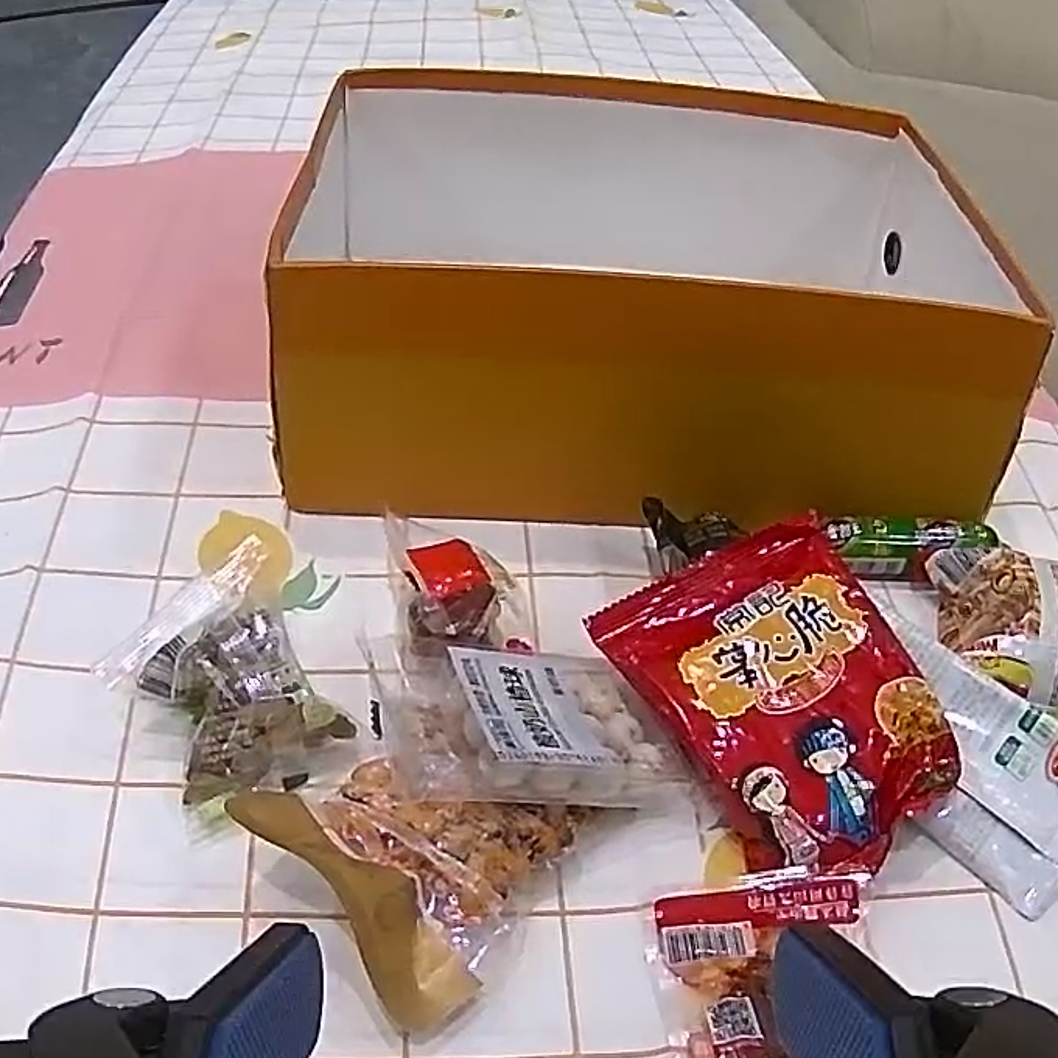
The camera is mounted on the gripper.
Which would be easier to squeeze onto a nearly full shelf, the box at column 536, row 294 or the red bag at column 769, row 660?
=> the red bag
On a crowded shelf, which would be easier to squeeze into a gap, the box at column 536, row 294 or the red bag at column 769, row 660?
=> the red bag
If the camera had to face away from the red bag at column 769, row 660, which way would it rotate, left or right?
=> left
